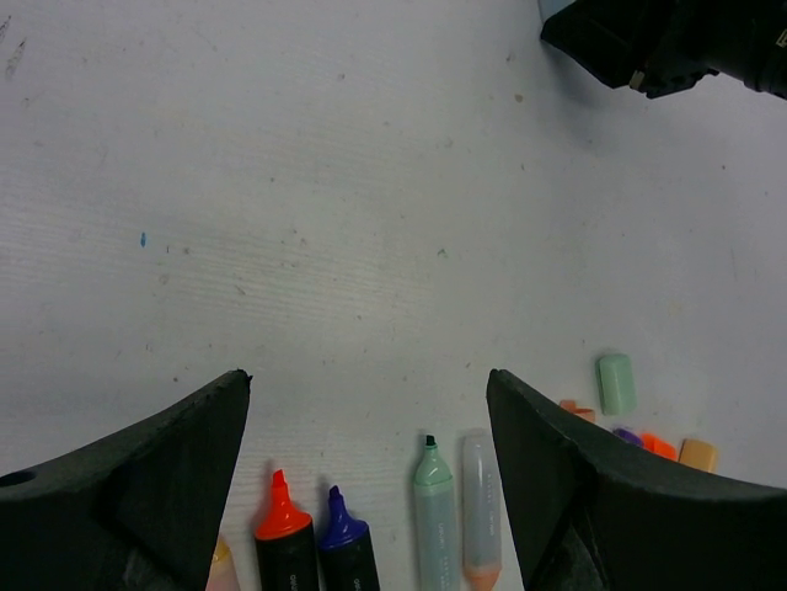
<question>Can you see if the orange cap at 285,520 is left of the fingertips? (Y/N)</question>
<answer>Y</answer>
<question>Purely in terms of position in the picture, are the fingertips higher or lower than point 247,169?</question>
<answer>The fingertips are lower in the picture.</answer>
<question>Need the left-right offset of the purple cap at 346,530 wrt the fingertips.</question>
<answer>Lining my fingers up with the purple cap at 346,530 takes a sideways move of 19 mm to the left.</answer>
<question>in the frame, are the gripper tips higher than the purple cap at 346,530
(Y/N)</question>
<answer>Y.</answer>
